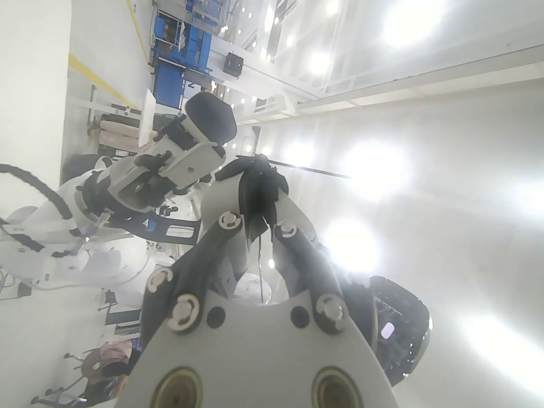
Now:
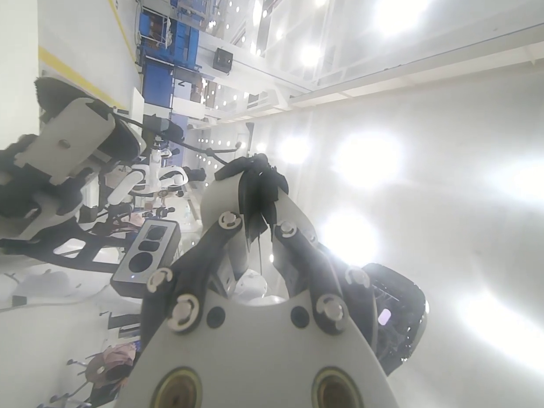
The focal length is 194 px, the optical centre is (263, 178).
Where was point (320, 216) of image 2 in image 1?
[323, 222]
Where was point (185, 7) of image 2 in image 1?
[200, 12]
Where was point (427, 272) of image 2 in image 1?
[430, 286]
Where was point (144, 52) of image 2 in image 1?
[157, 53]
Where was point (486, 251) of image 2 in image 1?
[492, 269]
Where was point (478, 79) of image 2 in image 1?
[488, 94]
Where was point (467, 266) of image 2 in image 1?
[471, 283]
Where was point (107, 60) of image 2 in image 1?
[122, 60]
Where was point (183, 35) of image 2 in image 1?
[196, 38]
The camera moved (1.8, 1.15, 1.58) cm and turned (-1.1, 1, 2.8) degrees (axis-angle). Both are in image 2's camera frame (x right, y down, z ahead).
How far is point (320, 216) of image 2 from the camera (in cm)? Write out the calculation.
Same point in image 1: (323, 222)
Lens distortion: small
Without the rotation = (323, 222) rotated by (1.1, -1, -2.8) degrees = (321, 215)
Parallax in x = 321 - 320 = 1 px, too small to triangulate
Depth: about 665.8 cm
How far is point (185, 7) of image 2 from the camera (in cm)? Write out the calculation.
Same point in image 1: (200, 12)
Lens distortion: small
Without the rotation = (200, 12) rotated by (1.1, -1, -2.8) degrees = (187, 8)
Parallax in x = 187 - 185 = 2 px, too small to triangulate
Depth: about 491.3 cm
